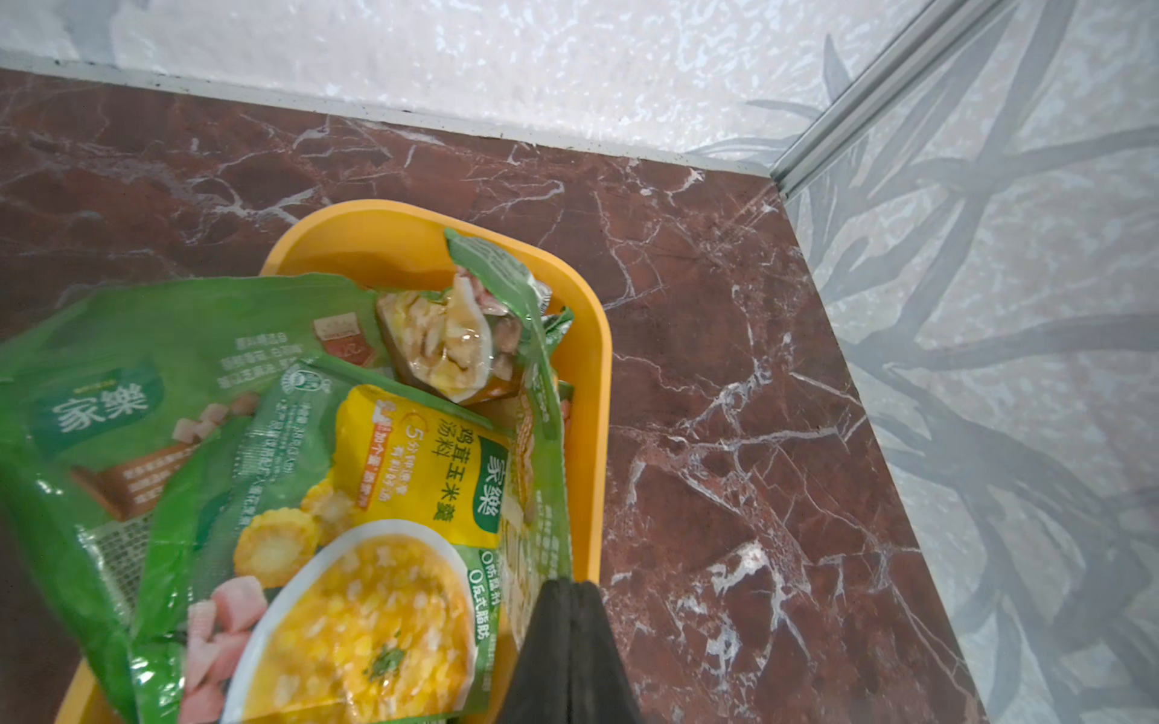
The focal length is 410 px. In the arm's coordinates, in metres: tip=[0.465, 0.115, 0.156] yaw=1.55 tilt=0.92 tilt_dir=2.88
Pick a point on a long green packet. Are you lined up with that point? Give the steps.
Long green packet: at (146, 365)
Where the gripper would land, going straight down: (492, 576)
Error right in the image ≈ -0.127 m
Error up in the image ≈ 0.060 m
Image right, in the arm's axes = (cos(yaw), sin(yaw)) = (cos(1.55), sin(1.55)) = (0.021, 1.000)
Image up, in the arm's axes = (-sin(yaw), cos(yaw)) = (-1.000, 0.021)
Move = error right · image right + error up · image up = -0.127 · (0.021, 1.000) + 0.060 · (-1.000, 0.021) = (-0.063, -0.126) m
New position = tip + move = (0.465, 0.115) + (-0.063, -0.126) = (0.402, -0.011) m
Distance to move = √((-0.063)² + (-0.126)²) = 0.141 m
Lined up (within 0.02 m)? 0.141 ≥ 0.02, so no
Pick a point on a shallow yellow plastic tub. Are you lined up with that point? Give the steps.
Shallow yellow plastic tub: at (376, 242)
Where the gripper would land, going straight down: (492, 576)
Error right in the image ≈ -0.078 m
Error up in the image ≈ 0.147 m
Image right, in the arm's axes = (cos(yaw), sin(yaw)) = (cos(1.55), sin(1.55)) = (0.021, 1.000)
Image up, in the arm's axes = (-sin(yaw), cos(yaw)) = (-1.000, 0.021)
Move = error right · image right + error up · image up = -0.078 · (0.021, 1.000) + 0.147 · (-1.000, 0.021) = (-0.149, -0.075) m
New position = tip + move = (0.465, 0.115) + (-0.149, -0.075) = (0.316, 0.040) m
Distance to move = √((-0.149)² + (-0.075)²) = 0.167 m
Lined up (within 0.02 m)? 0.167 ≥ 0.02, so no
